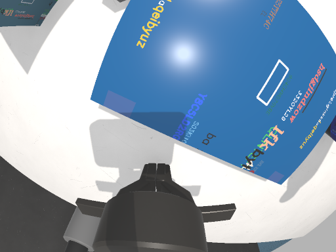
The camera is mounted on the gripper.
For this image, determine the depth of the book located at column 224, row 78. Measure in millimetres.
approx. 88 mm

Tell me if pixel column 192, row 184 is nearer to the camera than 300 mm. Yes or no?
yes

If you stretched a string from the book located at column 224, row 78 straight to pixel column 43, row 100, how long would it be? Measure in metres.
approx. 0.161 m

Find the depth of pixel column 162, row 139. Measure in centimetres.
approx. 13.6 cm

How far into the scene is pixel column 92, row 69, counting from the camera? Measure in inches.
approx. 4.3 in

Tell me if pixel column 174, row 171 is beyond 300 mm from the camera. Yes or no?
no

